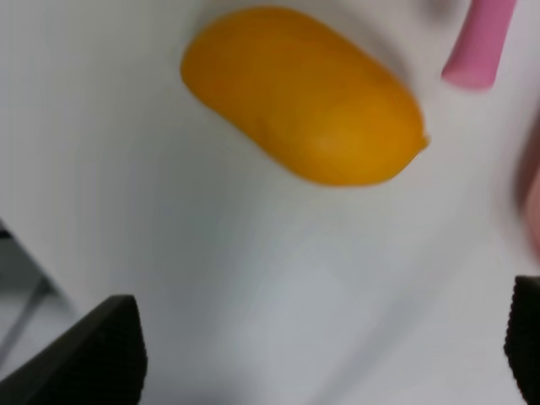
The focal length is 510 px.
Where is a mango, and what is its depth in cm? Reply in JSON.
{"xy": [304, 96], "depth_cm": 24.9}
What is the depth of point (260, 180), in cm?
30.4
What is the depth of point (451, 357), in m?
0.34
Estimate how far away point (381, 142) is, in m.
0.25
